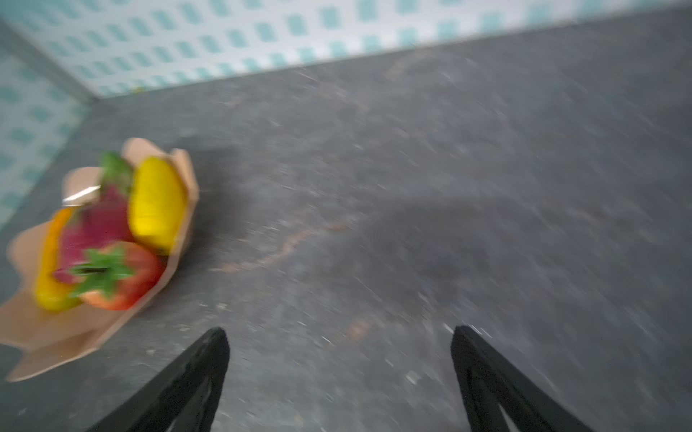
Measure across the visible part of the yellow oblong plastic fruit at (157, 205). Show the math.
True size ≈ 5.7 cm
Edge pixels: (129, 197), (183, 212)
Size in the image = √((183 − 129)² + (212 − 197)²) = 56 px
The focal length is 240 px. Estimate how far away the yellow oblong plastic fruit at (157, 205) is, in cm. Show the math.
Distance = focal length × true size / size in the image = 240 × 5.7 / 56 = 24.4 cm
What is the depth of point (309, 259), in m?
0.263
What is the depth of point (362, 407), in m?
0.196
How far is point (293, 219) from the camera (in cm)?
29.0
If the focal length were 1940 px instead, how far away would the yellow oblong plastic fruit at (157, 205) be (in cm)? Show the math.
Distance = focal length × true size / size in the image = 1940 × 5.7 / 56 = 197.5 cm
